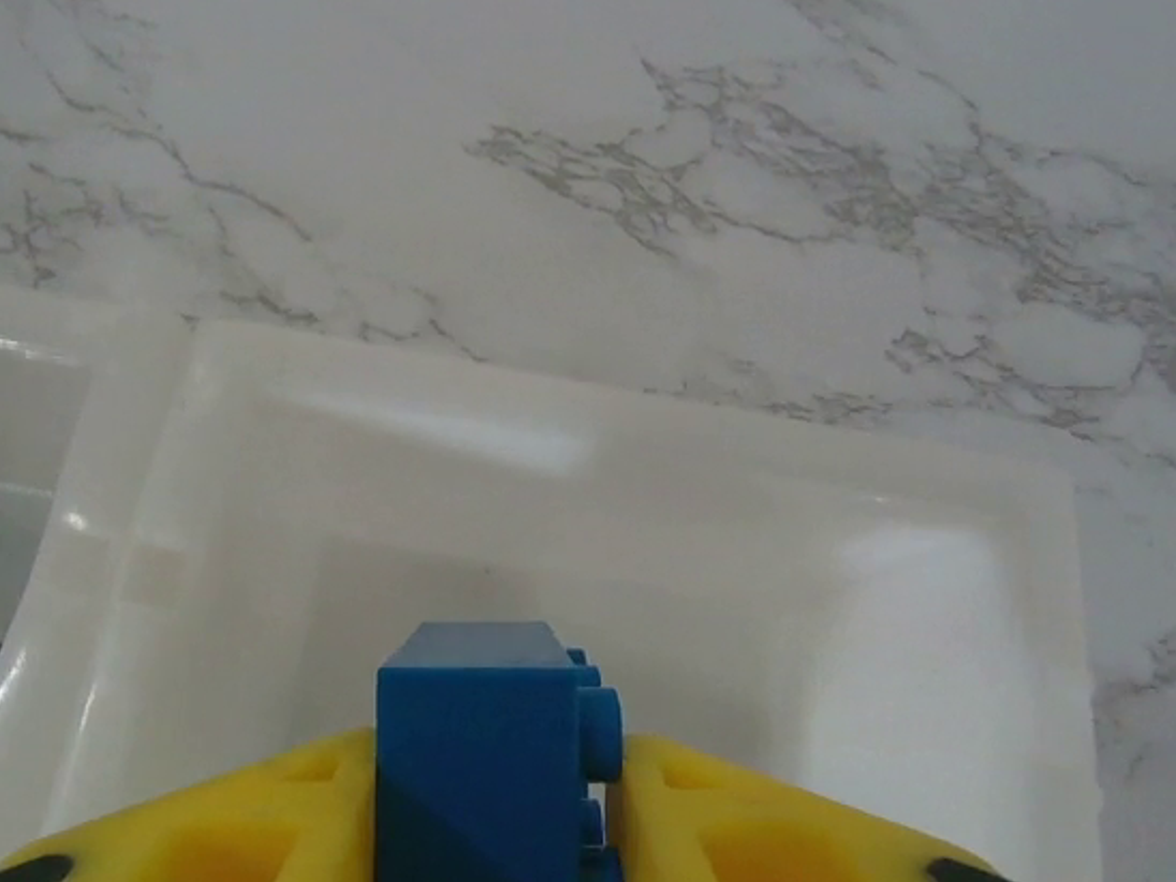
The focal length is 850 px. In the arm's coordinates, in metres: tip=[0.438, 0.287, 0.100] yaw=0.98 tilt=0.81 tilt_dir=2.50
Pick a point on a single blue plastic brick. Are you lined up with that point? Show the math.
Single blue plastic brick: at (481, 767)
Where the gripper would land if lowered straight down: (502, 777)
Error right in the picture ≈ -0.003 m
Error up in the picture ≈ 0.001 m
Picture right, in the arm's axes = (cos(yaw), sin(yaw)) = (cos(0.98), sin(0.98)) = (0.557, 0.830)
Picture up, in the arm's axes = (-sin(yaw), cos(yaw)) = (-0.830, 0.557)
Move = error right × picture right + error up × picture up = -0.003 × (0.557, 0.830) + 0.001 × (-0.830, 0.557) = (-0.003, -0.002) m
New position = tip + move = (0.438, 0.287) + (-0.003, -0.002) = (0.435, 0.285) m
Length of the move = √((-0.003)² + (-0.002)²) = 0.004 m
Lined up (within 0.02 m)? 0.004 < 0.02, so yes
